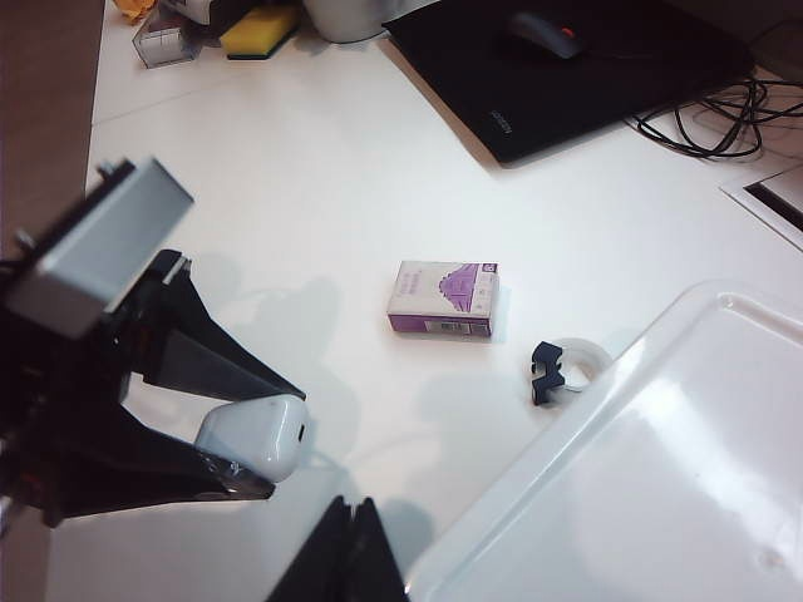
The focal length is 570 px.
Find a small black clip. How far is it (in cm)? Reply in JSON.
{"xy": [547, 354], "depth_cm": 37.2}
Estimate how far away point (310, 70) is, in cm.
74.6
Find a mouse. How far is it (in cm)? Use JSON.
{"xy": [561, 40], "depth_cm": 59.2}
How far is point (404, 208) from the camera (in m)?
0.524
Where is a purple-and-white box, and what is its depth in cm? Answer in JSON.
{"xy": [444, 297], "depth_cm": 40.5}
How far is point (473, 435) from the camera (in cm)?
36.1
